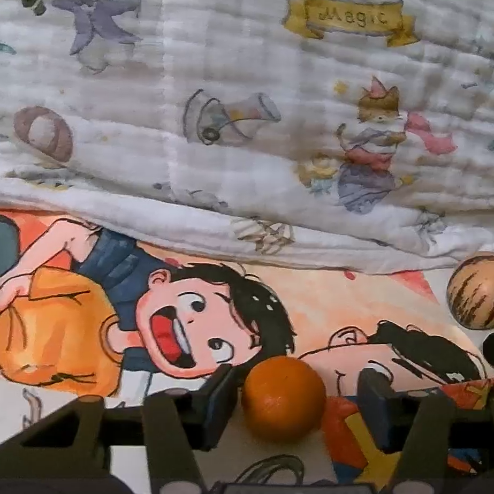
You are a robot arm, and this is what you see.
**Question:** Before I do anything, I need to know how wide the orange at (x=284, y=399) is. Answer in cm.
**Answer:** 3.3 centimetres

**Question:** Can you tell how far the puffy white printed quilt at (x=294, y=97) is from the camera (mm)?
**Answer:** 178 millimetres

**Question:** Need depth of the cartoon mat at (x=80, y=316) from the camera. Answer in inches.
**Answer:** 6.5 inches

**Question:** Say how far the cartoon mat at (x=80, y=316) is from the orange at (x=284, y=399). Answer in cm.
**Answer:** 10.4 centimetres

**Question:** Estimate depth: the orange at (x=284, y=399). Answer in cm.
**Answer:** 14.3 centimetres

